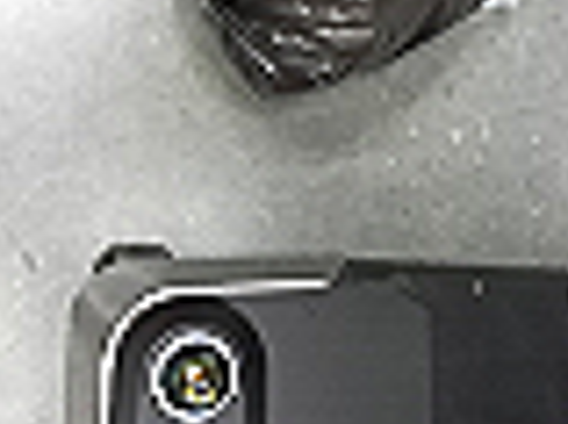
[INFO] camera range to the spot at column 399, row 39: 0.62 meters
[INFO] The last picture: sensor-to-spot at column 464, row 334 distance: 0.53 meters
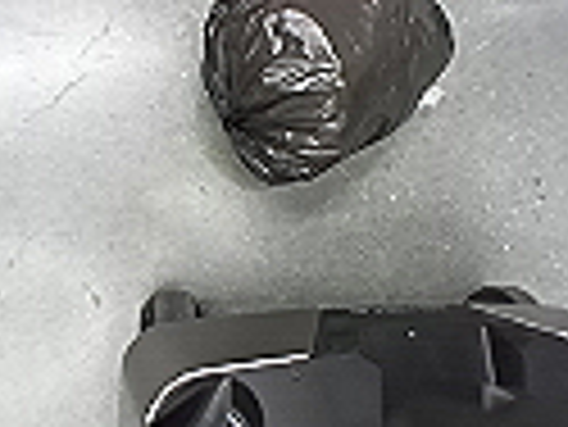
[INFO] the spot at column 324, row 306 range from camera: 0.71 meters
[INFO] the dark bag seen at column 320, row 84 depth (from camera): 0.45 meters
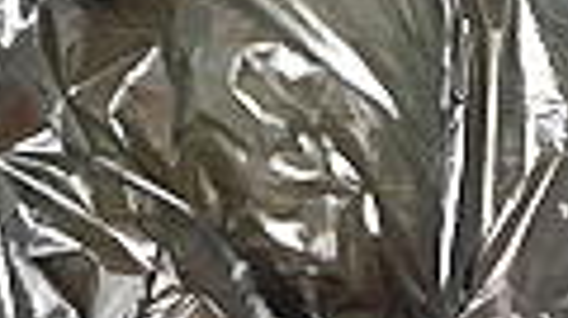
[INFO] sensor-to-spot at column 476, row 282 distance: 0.12 meters
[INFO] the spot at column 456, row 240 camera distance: 0.12 meters
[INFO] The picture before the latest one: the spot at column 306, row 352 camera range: 0.40 meters
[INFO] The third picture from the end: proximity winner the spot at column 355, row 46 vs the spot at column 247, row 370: The spot at column 247, row 370
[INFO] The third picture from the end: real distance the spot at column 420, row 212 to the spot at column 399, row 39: 0.25 meters
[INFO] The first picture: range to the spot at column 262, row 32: 0.59 meters
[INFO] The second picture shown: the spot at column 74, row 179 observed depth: 0.59 meters
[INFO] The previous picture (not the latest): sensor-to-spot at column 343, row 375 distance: 0.41 meters
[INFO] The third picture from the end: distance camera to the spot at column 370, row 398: 0.45 meters
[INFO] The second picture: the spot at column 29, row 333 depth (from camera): 0.58 meters
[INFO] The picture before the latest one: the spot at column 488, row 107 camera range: 0.84 meters
